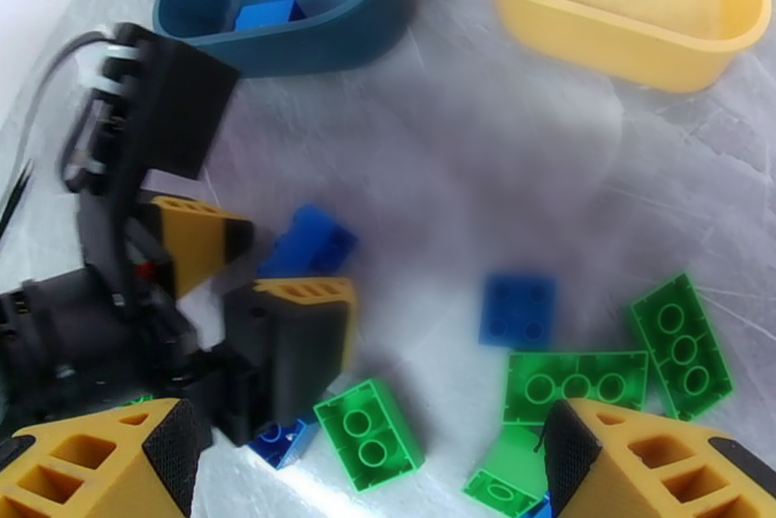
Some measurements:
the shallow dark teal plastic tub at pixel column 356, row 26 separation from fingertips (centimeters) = 19.7
